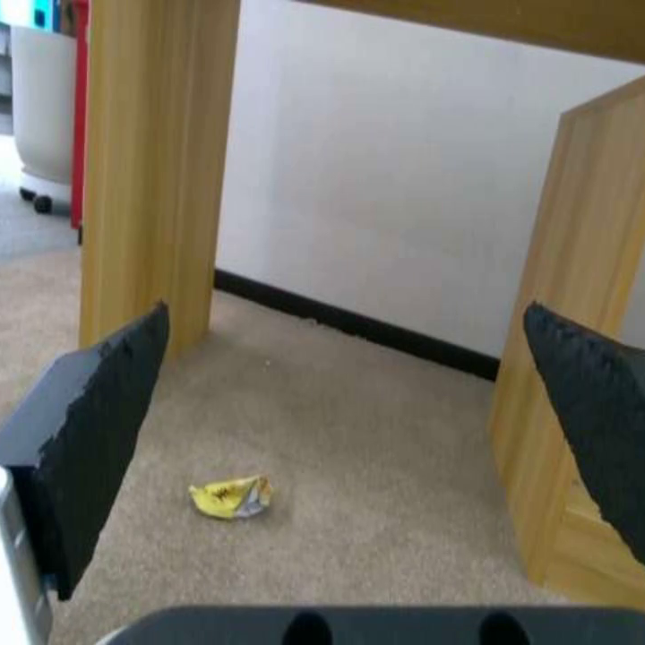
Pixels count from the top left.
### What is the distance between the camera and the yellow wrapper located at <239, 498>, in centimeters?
The camera is separated from the yellow wrapper located at <239, 498> by 60.0 centimeters.

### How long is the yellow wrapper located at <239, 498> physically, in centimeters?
Judging from the image, the yellow wrapper located at <239, 498> is about 10.3 centimeters long.

